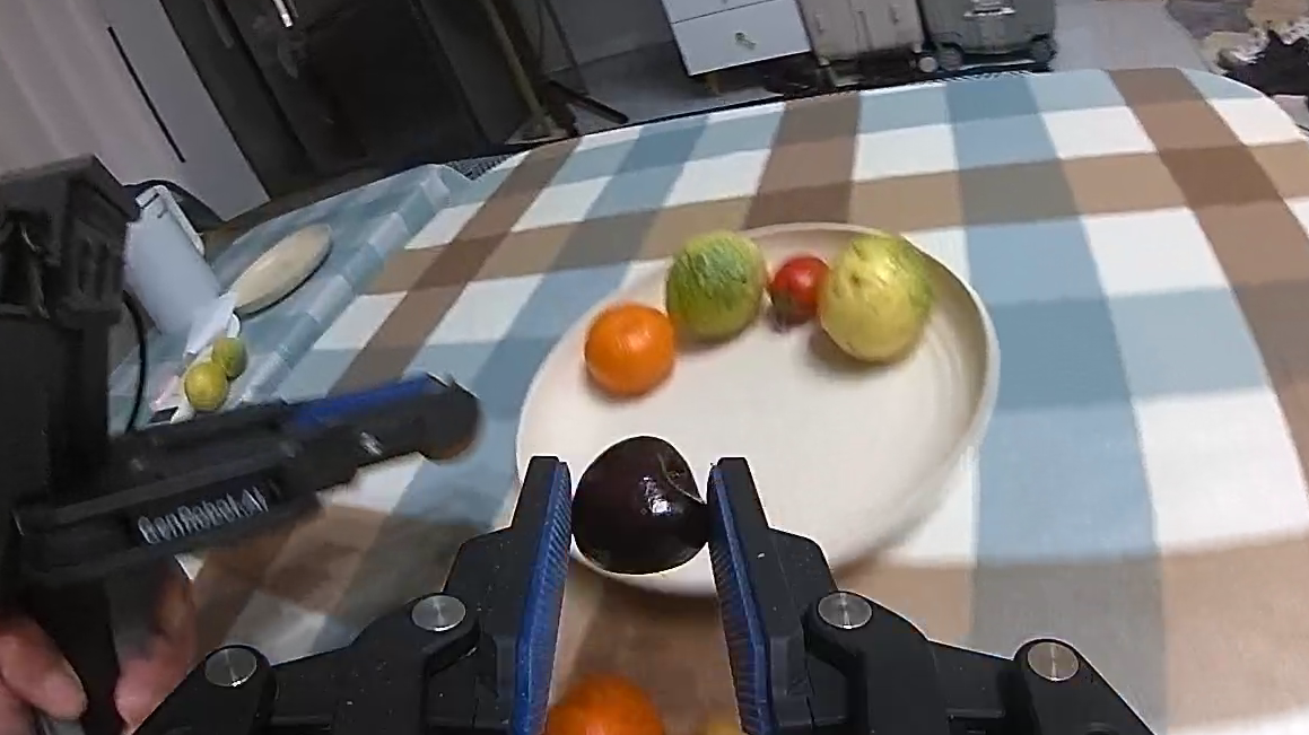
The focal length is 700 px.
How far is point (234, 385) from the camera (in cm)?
72.9
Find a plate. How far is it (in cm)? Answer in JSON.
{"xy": [298, 252], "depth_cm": 95.9}
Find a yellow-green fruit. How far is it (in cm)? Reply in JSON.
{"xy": [875, 298], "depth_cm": 25.7}
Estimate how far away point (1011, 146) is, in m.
0.38
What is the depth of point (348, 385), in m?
0.44
